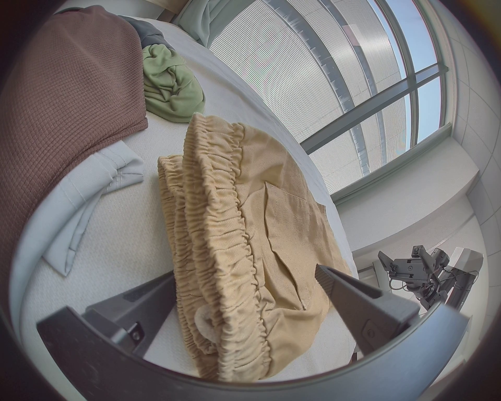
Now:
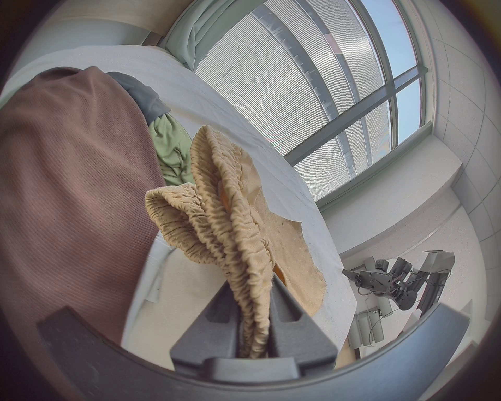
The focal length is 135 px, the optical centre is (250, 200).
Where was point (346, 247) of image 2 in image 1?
[357, 246]
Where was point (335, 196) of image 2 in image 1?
[350, 191]
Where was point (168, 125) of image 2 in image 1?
[167, 52]
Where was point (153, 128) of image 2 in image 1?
[147, 49]
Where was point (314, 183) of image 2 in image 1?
[327, 178]
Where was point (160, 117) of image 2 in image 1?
[159, 44]
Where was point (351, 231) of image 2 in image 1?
[364, 229]
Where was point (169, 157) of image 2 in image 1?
[159, 76]
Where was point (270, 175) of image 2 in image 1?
[287, 150]
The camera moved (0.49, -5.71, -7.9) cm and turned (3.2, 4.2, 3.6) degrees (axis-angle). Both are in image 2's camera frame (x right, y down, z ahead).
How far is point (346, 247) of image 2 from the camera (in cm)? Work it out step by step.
In image 1: (357, 246)
Lens distortion: too large to triangulate
Depth by eye ~ 164.0 cm
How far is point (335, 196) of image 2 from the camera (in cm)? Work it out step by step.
In image 1: (350, 191)
Lens distortion: too large to triangulate
Depth by eye ~ 186.7 cm
